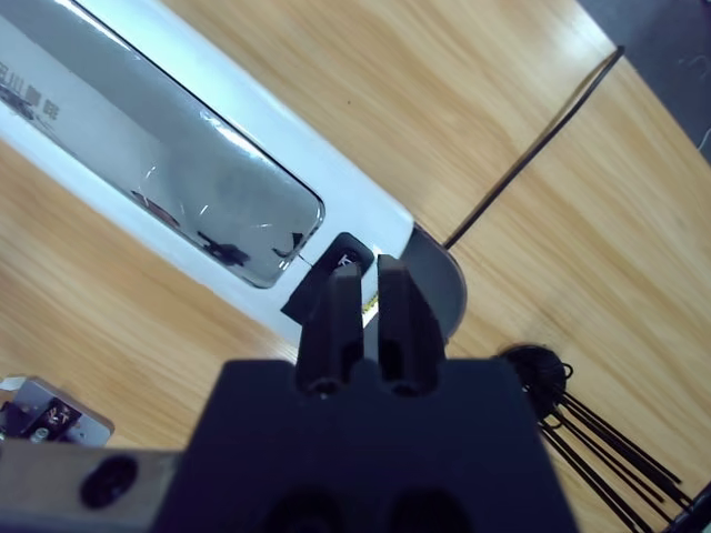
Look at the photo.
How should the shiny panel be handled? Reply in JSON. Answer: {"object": "shiny panel", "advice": "Touch it gently and avoid scraping it, as the glossy surface could scratch."}
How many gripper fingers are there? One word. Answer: Two
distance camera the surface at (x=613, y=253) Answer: About 40.2 cm
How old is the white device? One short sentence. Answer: I can't tell its age from the photo.
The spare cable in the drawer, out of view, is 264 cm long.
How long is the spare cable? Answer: 264 cm
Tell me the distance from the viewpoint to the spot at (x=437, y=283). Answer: About 21.0 cm
